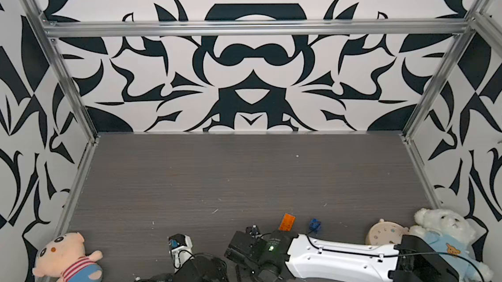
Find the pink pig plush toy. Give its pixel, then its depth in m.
(79, 272), 0.823 m
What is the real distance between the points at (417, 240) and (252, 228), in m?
0.38
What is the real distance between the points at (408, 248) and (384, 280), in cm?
5.9
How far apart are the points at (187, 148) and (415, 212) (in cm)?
78.3
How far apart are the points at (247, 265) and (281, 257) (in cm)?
9.1
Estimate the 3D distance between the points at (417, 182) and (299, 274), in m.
0.76
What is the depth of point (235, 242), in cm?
66.4
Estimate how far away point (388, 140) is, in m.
1.24
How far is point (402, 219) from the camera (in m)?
0.98
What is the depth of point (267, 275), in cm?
60.7
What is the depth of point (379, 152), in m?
1.24
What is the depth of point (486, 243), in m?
0.91
